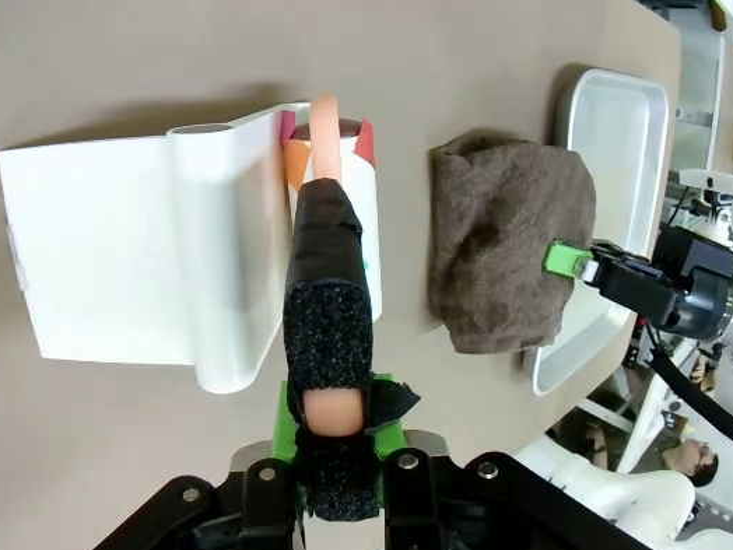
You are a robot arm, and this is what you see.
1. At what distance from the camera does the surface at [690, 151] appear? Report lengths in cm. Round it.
259 cm
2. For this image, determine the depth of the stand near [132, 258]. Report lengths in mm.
194 mm
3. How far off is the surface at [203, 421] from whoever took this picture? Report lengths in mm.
294 mm
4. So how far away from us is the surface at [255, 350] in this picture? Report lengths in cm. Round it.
22 cm
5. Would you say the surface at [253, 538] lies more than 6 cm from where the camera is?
Yes
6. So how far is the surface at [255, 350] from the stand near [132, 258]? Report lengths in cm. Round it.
7 cm
